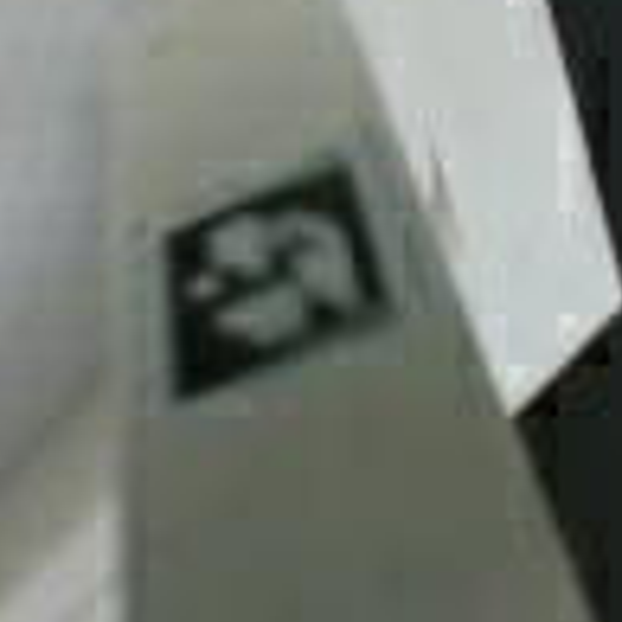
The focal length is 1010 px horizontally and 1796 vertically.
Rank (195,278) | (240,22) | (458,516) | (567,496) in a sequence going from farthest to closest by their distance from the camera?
1. (567,496)
2. (240,22)
3. (195,278)
4. (458,516)

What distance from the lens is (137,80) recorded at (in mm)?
124

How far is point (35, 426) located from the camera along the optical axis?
191 mm

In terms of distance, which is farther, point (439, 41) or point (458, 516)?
point (439, 41)

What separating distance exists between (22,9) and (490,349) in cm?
8.4

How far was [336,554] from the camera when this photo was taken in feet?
0.286

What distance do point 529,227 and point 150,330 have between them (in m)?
0.076

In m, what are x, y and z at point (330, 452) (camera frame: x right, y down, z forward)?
(0.002, 0.007, 0.093)

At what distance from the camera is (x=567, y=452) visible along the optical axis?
8.03 inches

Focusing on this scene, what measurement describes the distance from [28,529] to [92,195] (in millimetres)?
35

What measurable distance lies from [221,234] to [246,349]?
1.5 cm

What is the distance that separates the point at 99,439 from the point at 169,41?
64mm

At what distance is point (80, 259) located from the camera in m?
0.182

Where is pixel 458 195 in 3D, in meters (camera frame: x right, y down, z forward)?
(0.023, -0.010, 0.157)

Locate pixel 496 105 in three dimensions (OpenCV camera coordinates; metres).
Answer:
(0.028, -0.018, 0.154)

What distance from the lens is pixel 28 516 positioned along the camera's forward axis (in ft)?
0.598

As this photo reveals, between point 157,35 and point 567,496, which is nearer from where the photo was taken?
point 157,35

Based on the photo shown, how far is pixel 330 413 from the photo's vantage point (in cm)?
9.6

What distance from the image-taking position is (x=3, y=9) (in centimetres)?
16.9

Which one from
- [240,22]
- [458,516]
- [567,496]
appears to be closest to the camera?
[458,516]

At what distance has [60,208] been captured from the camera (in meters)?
0.180

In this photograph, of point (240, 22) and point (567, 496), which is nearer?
point (240, 22)

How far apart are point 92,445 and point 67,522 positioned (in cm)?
1.0
